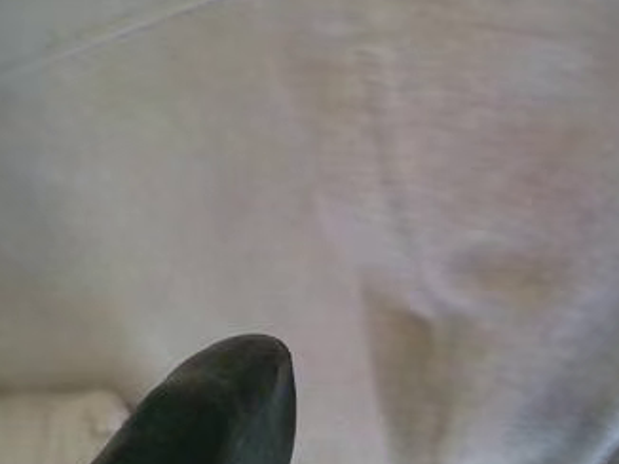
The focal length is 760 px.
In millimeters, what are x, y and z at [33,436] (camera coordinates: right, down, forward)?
(-127, 95, 368)

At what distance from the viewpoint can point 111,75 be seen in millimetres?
298

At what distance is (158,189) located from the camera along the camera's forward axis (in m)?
0.315

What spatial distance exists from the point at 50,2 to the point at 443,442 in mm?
249

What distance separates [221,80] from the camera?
267 mm

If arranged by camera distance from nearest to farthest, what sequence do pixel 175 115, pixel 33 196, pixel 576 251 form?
pixel 576 251
pixel 175 115
pixel 33 196

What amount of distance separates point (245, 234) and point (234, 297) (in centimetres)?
3.3

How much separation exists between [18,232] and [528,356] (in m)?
0.328

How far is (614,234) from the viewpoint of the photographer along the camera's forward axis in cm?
8.6

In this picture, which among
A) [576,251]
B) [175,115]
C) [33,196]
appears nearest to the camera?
[576,251]

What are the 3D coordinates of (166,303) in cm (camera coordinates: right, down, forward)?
(-6.2, 3.2, 34.5)

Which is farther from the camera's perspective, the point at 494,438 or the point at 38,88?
the point at 38,88

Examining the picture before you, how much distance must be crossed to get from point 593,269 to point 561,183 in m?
0.011

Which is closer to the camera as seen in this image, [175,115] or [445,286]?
[445,286]

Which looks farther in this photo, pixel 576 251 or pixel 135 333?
pixel 135 333

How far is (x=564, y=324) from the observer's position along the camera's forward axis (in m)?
0.091

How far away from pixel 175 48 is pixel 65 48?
55mm

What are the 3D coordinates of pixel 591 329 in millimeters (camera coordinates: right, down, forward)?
(34, 12, 90)

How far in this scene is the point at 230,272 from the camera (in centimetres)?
31.7

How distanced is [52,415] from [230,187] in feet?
0.507

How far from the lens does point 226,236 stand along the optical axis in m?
0.308

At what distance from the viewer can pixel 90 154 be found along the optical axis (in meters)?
0.326

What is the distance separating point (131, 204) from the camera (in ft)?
1.075
